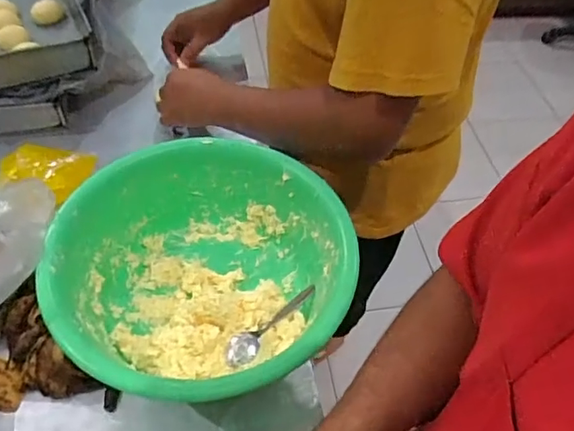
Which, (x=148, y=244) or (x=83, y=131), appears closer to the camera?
(x=148, y=244)

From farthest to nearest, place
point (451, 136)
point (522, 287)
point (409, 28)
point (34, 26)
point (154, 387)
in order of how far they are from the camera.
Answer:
point (34, 26) → point (451, 136) → point (409, 28) → point (154, 387) → point (522, 287)

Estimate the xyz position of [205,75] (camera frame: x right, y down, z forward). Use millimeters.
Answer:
(-115, -199, 749)

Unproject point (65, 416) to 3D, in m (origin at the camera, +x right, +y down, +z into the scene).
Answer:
(-0.226, 0.205, 0.540)

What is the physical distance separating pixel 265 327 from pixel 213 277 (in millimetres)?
103

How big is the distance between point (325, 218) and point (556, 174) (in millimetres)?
307

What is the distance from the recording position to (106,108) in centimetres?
82.3

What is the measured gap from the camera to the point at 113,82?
0.82 m

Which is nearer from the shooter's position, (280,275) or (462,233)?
(462,233)

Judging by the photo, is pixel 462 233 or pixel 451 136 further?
pixel 451 136

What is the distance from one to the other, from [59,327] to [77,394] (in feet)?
0.37

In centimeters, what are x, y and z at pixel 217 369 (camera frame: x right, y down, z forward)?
(-7.0, 15.5, 53.3)

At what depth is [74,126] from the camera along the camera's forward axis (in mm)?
795

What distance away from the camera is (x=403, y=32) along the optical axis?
0.51 meters

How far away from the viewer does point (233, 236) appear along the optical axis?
68.0cm

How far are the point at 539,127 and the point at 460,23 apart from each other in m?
1.93

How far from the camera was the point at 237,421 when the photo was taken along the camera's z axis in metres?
0.55

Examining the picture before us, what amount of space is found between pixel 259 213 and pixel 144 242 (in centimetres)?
14.7

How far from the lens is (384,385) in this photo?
1.472ft

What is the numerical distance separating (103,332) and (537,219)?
1.431ft

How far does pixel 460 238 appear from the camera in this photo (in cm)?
47.0

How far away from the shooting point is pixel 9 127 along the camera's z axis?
0.77 metres

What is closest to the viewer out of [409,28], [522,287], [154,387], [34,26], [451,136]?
[522,287]
